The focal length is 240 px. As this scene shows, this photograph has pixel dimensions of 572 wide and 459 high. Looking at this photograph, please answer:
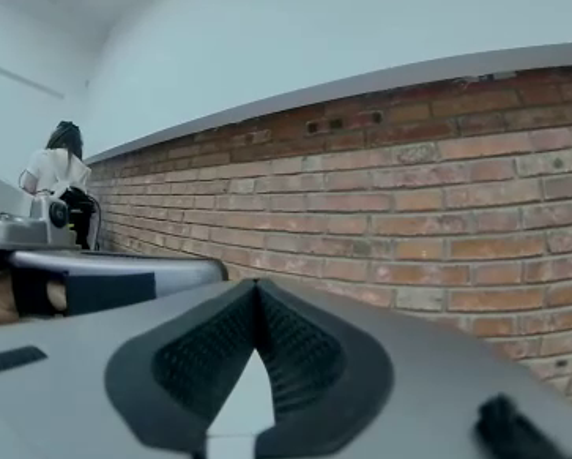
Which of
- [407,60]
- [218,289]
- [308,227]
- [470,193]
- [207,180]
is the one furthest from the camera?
[207,180]

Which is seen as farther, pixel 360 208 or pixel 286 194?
pixel 286 194

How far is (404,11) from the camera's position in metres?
0.418

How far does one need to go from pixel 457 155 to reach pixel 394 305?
39.5cm

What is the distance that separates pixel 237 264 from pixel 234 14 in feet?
3.194

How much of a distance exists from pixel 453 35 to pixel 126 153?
5.540 feet

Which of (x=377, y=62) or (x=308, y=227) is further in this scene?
(x=308, y=227)

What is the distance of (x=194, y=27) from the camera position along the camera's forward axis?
798 mm

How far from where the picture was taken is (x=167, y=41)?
90.6cm

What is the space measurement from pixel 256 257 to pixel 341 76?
588 mm

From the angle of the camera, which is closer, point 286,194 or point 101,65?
point 286,194

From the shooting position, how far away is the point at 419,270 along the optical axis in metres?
0.564

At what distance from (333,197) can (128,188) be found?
3.969 ft

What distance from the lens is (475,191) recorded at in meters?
0.502

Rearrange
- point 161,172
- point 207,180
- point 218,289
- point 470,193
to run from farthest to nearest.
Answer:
point 161,172, point 207,180, point 470,193, point 218,289

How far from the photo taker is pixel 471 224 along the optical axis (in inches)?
20.00

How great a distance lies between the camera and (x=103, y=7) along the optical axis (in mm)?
1318

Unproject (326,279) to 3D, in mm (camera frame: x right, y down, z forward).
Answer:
(112, 139, 670)

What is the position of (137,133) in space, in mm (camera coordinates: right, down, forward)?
(-722, -440, 950)

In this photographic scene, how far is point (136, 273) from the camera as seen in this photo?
0.095 meters

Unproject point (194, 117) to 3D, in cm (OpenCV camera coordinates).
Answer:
(-33.0, -39.6, 74.8)

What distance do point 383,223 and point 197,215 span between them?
2.219 feet

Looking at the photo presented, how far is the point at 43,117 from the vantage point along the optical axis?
143.4 cm
